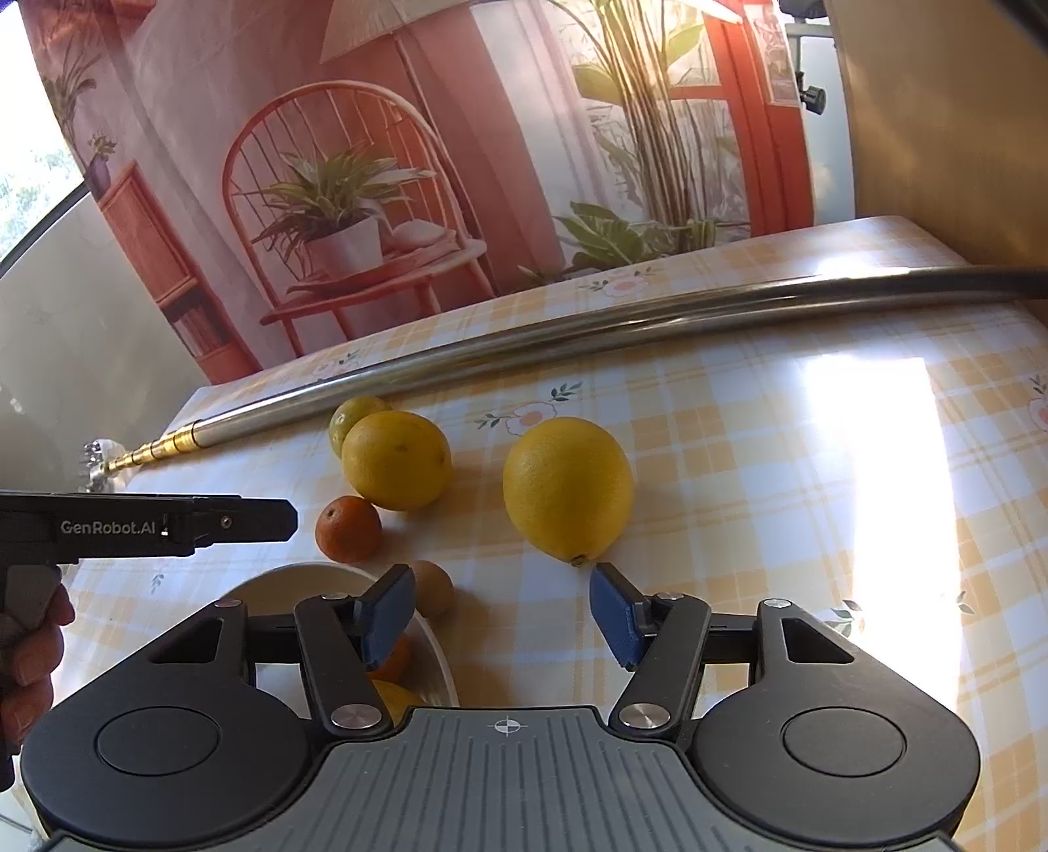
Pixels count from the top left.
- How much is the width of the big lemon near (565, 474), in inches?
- Somewhere near 2.2 inches.
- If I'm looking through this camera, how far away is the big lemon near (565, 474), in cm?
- I'd say 18.4 centimetres.
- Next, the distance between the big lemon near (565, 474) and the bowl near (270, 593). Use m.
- They're about 0.166 metres apart.
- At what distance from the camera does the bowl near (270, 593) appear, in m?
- The bowl near (270, 593) sits about 0.231 metres away.
